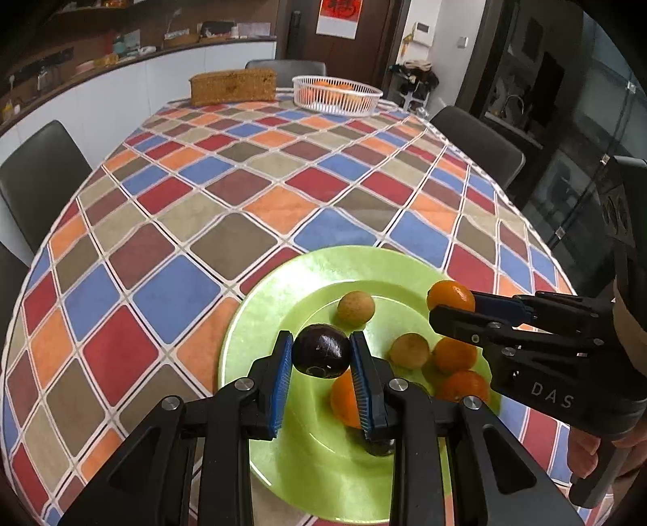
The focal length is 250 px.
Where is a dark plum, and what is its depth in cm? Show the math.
Pixel: (322, 351)
Edge pixels: (317, 377), (326, 324)
Size in the image = sqrt((326 - 317)**2 + (377 - 324)**2) = 54 px
Real size ~ 2.5 cm
Depth = focal length * real size / size in the image = 250 * 2.5 / 54 = 11.6 cm
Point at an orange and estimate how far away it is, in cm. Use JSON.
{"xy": [452, 355], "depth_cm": 15.6}
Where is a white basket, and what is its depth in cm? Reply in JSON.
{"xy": [358, 101], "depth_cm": 52.9}
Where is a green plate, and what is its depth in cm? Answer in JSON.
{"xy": [315, 466], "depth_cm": 11.7}
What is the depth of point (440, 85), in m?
1.342
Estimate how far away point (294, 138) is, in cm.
40.6
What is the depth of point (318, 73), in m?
0.814
